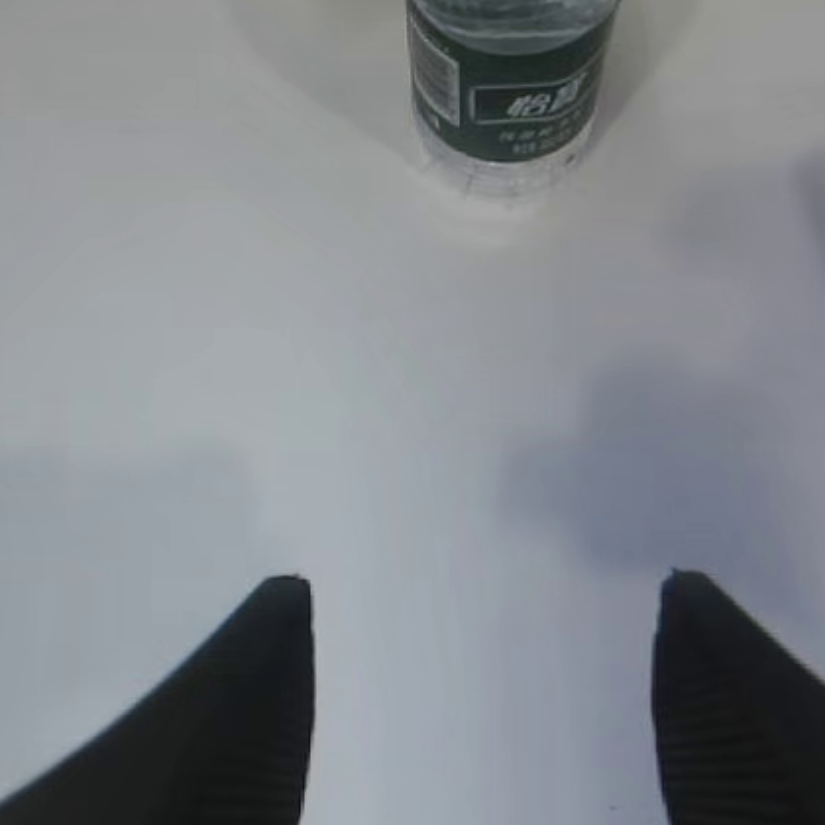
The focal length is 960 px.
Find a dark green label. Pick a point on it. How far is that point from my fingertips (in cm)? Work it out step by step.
Where the fingertips would meet: pixel (484, 644), depth: about 12.0 cm
Dark green label: pixel (507, 109), depth: about 27.4 cm
Forward = object depth - fingertip depth = 27.4 - 12.0 = 15.4 cm
Right of the fingertips: about 1.0 cm
Down from the fingertips: about -11.1 cm
Distance = sqrt(forward^2 + right^2 + down^2) = sqrt(15.4^2 + 1.0^2 + (-11.1)^2) = 19.0 cm
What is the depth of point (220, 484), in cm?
30.0
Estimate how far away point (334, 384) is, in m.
0.310
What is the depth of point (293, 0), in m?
0.355
